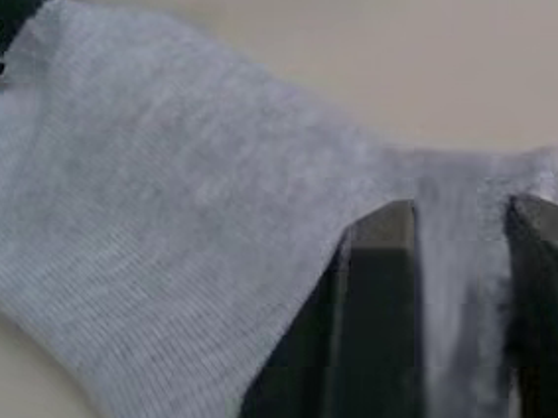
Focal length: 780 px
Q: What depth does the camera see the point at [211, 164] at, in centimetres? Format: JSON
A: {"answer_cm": 16}
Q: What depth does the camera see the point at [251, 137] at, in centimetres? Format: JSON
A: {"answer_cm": 16}
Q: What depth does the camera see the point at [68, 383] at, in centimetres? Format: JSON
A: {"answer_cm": 14}
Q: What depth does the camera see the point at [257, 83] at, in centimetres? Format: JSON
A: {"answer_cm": 17}
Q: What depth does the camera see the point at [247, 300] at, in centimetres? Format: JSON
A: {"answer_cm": 13}
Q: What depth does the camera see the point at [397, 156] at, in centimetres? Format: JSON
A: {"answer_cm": 14}
